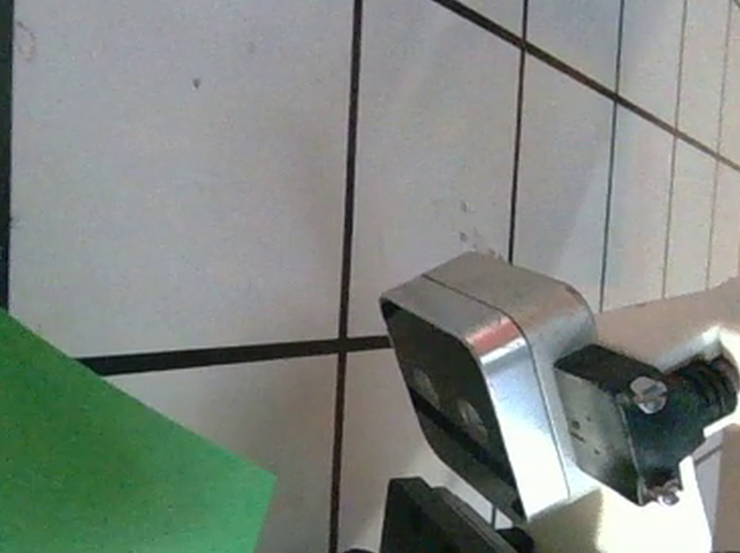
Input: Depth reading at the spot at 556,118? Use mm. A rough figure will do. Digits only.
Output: 322
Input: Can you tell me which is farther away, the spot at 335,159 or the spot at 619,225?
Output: spot at 619,225
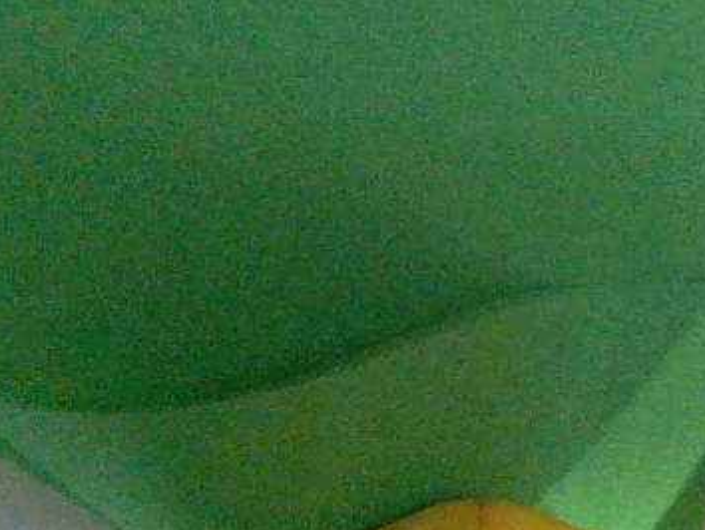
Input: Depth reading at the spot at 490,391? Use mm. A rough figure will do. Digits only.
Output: 89
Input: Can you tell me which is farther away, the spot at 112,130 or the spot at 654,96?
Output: spot at 654,96
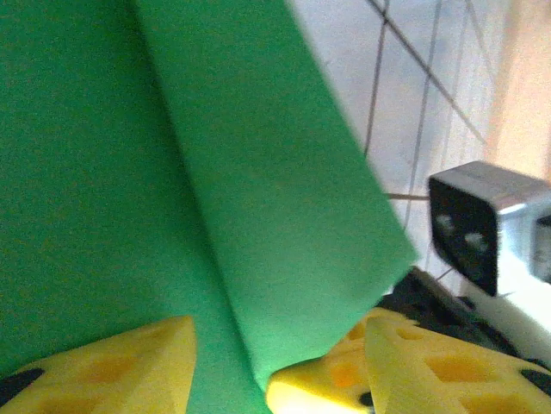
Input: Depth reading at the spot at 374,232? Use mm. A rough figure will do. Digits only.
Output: 88
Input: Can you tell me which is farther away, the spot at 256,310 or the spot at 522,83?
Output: spot at 522,83
